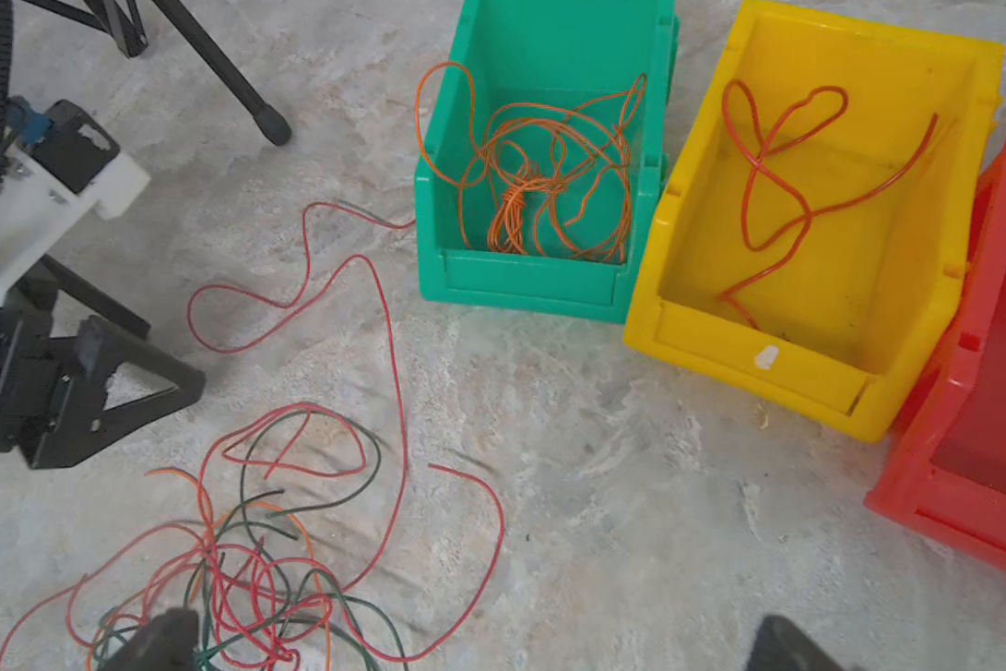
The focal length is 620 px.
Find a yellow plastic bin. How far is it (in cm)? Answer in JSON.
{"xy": [851, 314], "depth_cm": 33.0}
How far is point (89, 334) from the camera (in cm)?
29.2
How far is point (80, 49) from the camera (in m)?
0.563
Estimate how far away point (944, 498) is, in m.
0.257
